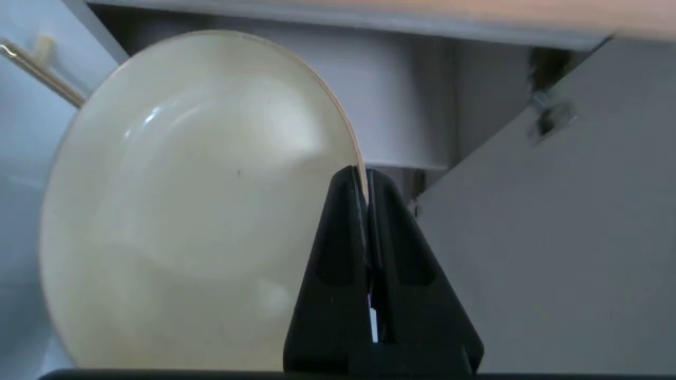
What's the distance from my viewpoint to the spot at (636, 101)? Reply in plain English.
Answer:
The camera is separated from the spot at (636, 101) by 0.218 m.
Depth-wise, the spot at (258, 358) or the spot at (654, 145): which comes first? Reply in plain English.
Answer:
Comparing the spot at (258, 358) and the spot at (654, 145), the smaller distance from the camera belongs to the spot at (258, 358).
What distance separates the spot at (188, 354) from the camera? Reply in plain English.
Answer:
From the lens, the spot at (188, 354) is about 0.162 m away.
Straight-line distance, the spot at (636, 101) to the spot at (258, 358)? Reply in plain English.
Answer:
Straight-line distance, the spot at (636, 101) to the spot at (258, 358): 0.269 m.
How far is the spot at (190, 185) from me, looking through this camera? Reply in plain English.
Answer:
Looking through the camera, the spot at (190, 185) is about 0.181 m away.
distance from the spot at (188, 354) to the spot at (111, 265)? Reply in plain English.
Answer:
Going straight from the spot at (188, 354) to the spot at (111, 265) covers 0.058 m.
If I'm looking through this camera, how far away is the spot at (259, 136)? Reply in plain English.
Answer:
Measured from the camera, the spot at (259, 136) is 0.174 m away.
